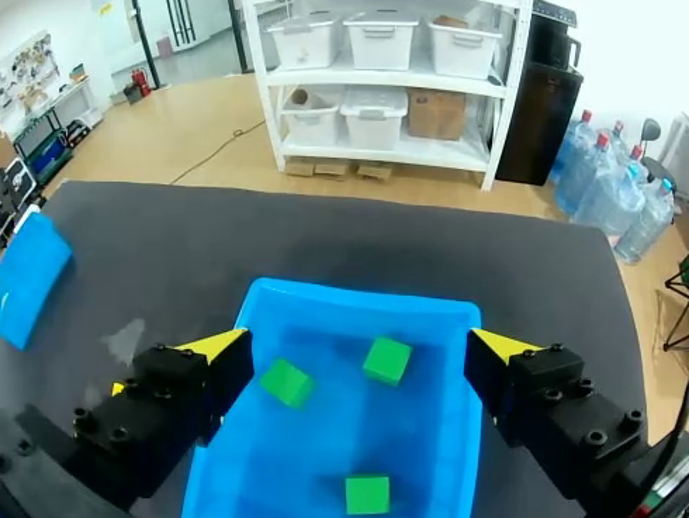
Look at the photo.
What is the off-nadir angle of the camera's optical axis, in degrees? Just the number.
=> 36
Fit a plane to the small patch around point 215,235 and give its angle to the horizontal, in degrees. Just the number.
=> 0
